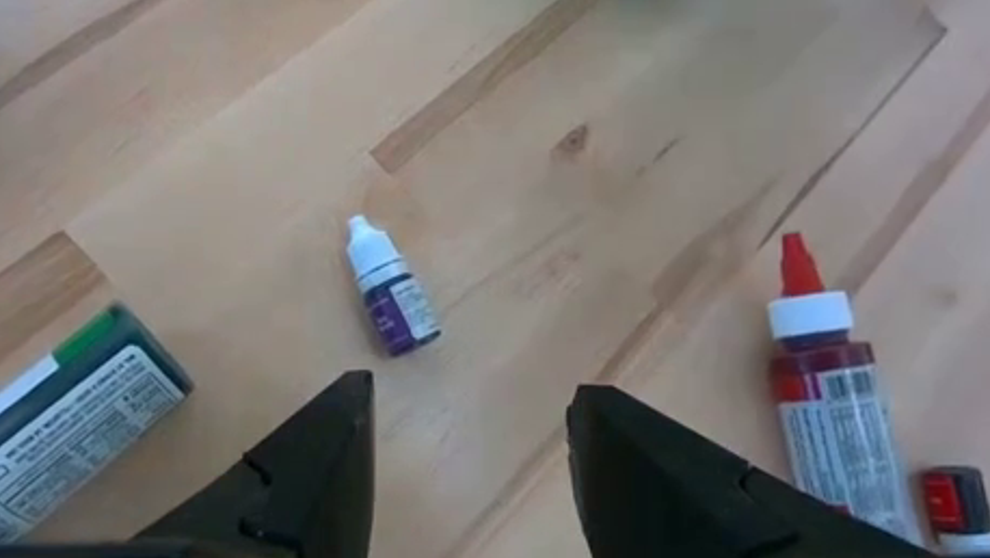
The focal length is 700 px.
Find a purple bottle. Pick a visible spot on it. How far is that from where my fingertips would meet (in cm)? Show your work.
Where the fingertips would meet: pixel (482, 411), depth: about 11.0 cm
Purple bottle: pixel (394, 293), depth: about 22.6 cm
Forward = object depth - fingertip depth = 22.6 - 11.0 = 11.6 cm
Right of the fingertips: about -1.7 cm
Down from the fingertips: about -1.8 cm
Straight-line distance = sqrt(forward^2 + right^2 + down^2) = sqrt(11.6^2 + (-1.7)^2 + (-1.8)^2) = 11.9 cm
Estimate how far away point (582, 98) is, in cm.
27.6
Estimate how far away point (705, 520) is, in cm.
6.7
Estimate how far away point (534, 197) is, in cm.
26.3
